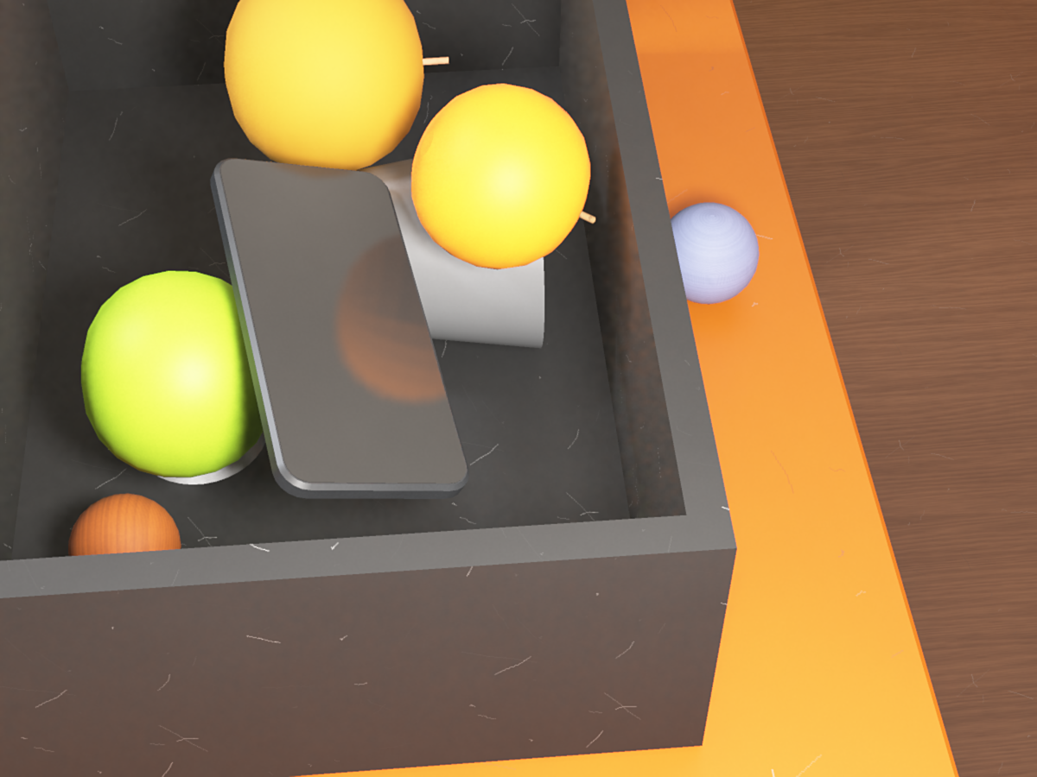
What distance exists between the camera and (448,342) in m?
0.724

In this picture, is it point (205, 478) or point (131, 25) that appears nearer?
point (205, 478)

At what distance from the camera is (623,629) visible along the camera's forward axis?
1.786ft

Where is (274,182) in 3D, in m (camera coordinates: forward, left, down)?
(0.639, 0.090, -0.076)

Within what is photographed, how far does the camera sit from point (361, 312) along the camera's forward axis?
2.030ft

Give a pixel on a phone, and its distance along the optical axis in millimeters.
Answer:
(335, 334), 607 millimeters

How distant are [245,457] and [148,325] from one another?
9.2cm

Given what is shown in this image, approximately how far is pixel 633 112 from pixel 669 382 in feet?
0.429

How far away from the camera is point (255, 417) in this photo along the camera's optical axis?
0.621 metres

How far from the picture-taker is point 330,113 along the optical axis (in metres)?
0.653

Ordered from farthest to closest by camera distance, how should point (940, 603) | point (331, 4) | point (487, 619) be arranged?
point (940, 603)
point (331, 4)
point (487, 619)

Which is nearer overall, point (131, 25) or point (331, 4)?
point (331, 4)

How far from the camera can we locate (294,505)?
669 mm

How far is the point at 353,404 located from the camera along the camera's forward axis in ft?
1.942

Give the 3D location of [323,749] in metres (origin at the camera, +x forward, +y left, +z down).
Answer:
(0.586, 0.066, 0.122)

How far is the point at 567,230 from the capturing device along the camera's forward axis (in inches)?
24.41

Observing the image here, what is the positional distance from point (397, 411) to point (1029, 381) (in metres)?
1.271

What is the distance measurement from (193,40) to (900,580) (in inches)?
16.02
